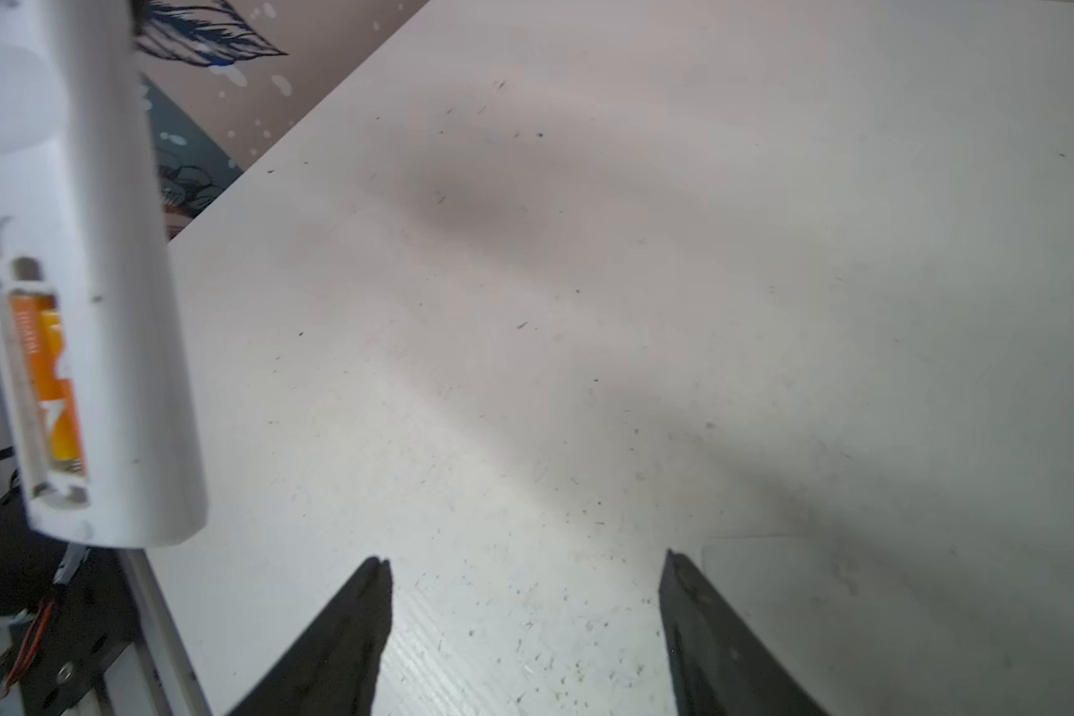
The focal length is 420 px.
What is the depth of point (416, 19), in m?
0.57
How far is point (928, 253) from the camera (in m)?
0.26
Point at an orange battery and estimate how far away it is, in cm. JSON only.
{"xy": [36, 315], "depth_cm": 10.5}
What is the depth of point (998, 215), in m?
0.26
